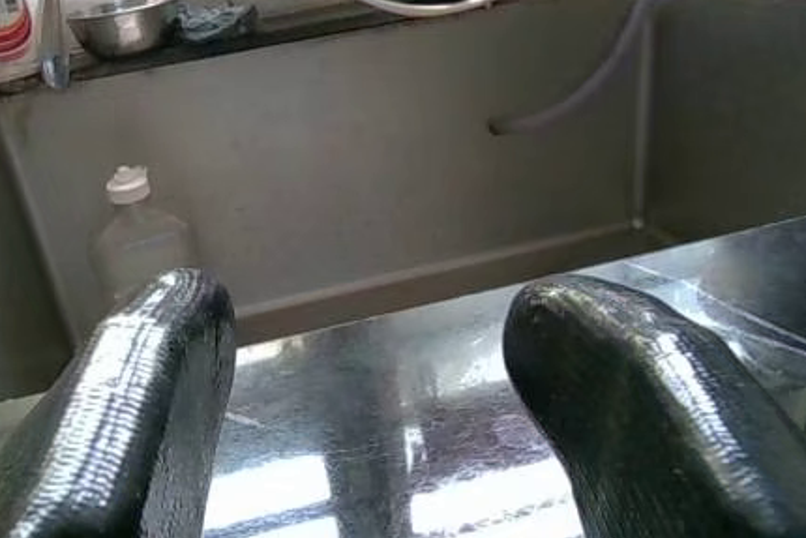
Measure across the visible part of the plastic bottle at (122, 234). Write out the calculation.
True size ≈ 5.8 cm
Edges: (92, 251), (165, 212)
Apparent size = √((165 − 92)² + (251 − 212)²) = 83 px
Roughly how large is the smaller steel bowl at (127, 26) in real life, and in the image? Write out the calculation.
True size ≈ 7.3 cm
Edges: (78, 39), (176, 14)
Apparent size = √((176 − 78)² + (39 − 14)²) = 101 px
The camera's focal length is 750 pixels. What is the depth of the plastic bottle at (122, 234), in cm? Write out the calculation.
Distance = focal length × true size / apparent size = 750 × 5.8 / 83 = 52.4 cm
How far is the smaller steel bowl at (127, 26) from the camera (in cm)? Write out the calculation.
Distance = focal length × true size / apparent size = 750 × 7.3 / 101 = 54.2 cm
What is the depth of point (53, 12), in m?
0.530
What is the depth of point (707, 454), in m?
0.062
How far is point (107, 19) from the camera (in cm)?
53.1
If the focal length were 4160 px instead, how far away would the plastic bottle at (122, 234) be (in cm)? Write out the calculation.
Distance = focal length × true size / apparent size = 4160 × 5.8 / 83 = 290.7 cm
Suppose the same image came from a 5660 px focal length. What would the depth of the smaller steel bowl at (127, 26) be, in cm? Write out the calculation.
Distance = focal length × true size / apparent size = 5660 × 7.3 / 101 = 409.1 cm
